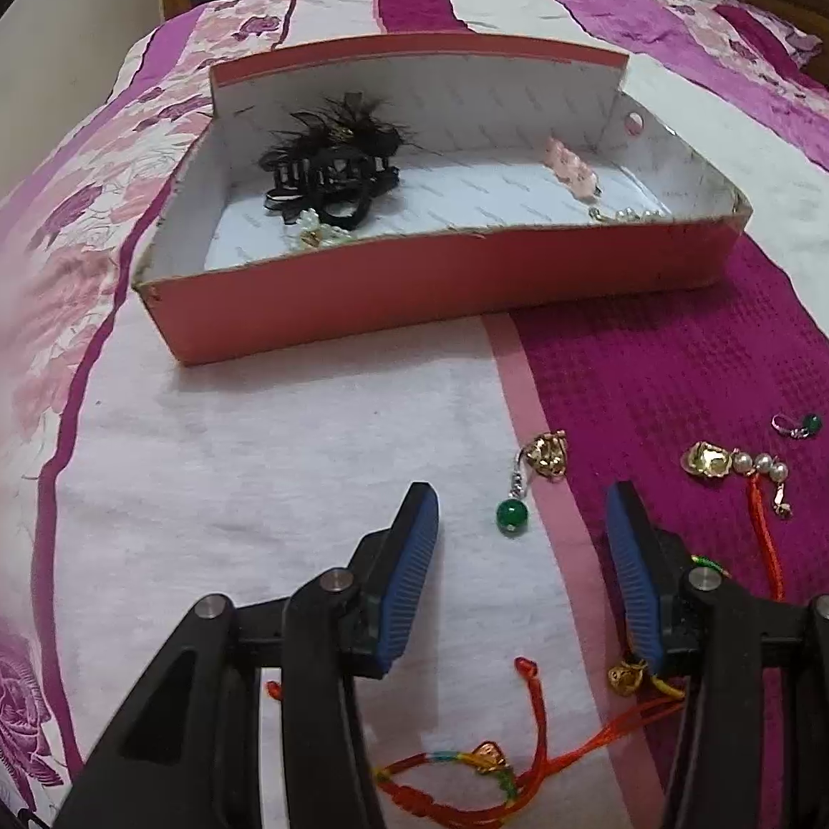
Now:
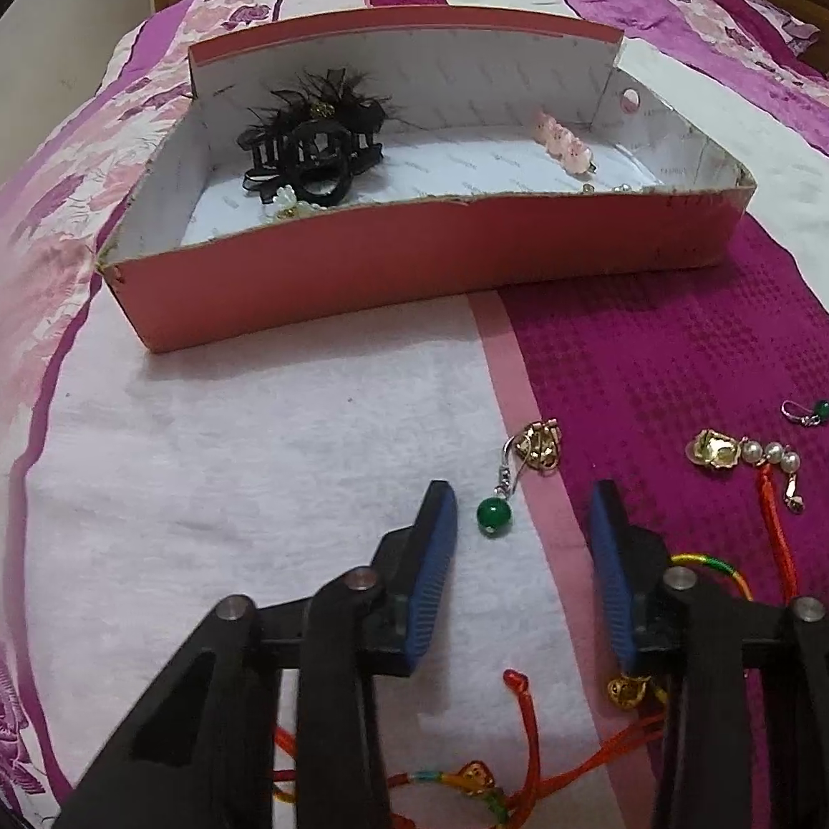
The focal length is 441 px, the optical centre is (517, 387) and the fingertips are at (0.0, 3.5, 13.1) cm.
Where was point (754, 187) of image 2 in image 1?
[750, 212]
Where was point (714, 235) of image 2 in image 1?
[712, 258]
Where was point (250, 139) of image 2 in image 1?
[272, 161]
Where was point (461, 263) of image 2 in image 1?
[476, 289]
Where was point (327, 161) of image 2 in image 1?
[347, 185]
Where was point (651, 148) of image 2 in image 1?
[654, 171]
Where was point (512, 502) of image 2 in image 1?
[526, 504]
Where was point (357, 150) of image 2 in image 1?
[375, 174]
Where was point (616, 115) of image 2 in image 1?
[620, 138]
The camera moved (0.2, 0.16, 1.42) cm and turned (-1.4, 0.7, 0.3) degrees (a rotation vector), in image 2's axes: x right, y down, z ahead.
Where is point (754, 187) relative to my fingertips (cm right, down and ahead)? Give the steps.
In image 1: (750, 212)
Lens distortion: too large to triangulate
Depth: about 16.8 cm
Right of the camera: about 11.0 cm
Down from the camera: about -9.3 cm
From the fingertips = (right, down, depth) - fingertips = (11.0, -9.3, 16.8) - (0.0, 3.5, 13.1) = (11.0, -12.8, 3.7) cm
Between the fingers? no
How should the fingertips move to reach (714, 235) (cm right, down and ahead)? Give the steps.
In image 1: (712, 258)
Lens distortion: too large to triangulate
Depth: about 18.3 cm
Right of the camera: about 9.2 cm
Down from the camera: about -7.1 cm
From the fingertips = (right, down, depth) - fingertips = (9.2, -7.1, 18.3) - (0.0, 3.5, 13.1) = (9.2, -10.6, 5.2) cm
Between the fingers? no
